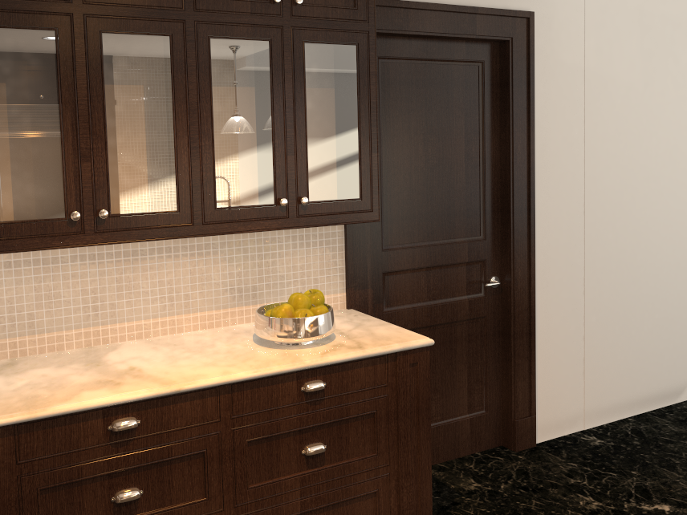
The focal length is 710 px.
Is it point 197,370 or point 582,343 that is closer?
point 197,370

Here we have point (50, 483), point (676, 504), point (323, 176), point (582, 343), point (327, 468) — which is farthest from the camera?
point (582, 343)

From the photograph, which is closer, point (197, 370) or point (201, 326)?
point (197, 370)

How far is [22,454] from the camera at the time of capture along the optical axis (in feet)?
6.92

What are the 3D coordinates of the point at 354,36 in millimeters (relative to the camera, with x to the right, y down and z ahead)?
(44, -897, 2819)

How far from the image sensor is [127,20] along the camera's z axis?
2374 millimetres

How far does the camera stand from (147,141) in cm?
247

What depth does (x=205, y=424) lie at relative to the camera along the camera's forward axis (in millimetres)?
2388

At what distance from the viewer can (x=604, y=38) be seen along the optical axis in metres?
3.94

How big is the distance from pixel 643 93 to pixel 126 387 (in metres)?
3.36

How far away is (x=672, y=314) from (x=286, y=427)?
2964 mm

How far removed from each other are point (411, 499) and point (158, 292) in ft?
4.21

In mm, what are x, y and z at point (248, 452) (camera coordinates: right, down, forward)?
(-329, 669, 2487)

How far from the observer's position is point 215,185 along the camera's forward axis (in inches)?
103

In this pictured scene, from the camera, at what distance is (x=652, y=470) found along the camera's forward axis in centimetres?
370

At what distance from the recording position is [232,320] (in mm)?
3036

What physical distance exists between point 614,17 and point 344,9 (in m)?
1.95

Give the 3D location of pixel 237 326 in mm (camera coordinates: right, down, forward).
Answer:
(-451, 292, 3017)

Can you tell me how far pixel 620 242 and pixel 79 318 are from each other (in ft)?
9.92

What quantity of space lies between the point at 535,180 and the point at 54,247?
8.20 ft

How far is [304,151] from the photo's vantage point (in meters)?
2.78

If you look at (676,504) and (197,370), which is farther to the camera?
(676,504)

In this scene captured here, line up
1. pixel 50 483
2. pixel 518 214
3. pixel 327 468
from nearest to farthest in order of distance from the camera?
pixel 50 483, pixel 327 468, pixel 518 214
